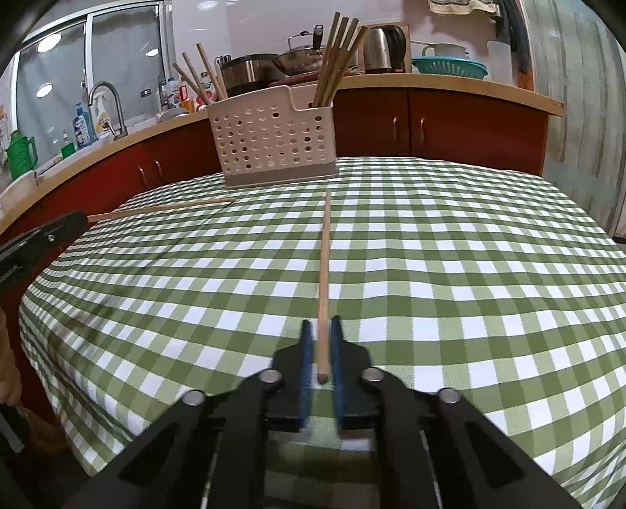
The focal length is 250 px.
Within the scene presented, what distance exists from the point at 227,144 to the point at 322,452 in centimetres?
38.7

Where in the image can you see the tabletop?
[479,256]

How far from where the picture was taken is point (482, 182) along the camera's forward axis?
299 mm

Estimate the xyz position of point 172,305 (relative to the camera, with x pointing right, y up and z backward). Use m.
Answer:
(-0.106, -0.037, -0.164)

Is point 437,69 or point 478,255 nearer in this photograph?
point 478,255

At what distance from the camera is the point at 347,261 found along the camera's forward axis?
0.182m

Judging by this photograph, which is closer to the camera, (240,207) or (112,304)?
(112,304)

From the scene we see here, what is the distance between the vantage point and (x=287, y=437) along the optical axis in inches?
3.30

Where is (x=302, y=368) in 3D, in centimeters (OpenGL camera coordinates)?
(-0.4, -4.3, -8.6)

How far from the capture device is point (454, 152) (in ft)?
1.733

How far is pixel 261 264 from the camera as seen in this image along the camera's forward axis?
7.55 inches

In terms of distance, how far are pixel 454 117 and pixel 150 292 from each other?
68.2 centimetres

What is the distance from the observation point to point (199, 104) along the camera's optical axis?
102.2 cm

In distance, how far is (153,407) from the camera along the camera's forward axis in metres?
0.095

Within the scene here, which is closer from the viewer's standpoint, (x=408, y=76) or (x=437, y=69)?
(x=408, y=76)

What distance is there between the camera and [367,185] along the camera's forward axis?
31.2cm

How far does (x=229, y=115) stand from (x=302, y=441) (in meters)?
0.383

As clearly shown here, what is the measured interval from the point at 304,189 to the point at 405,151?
43.1cm
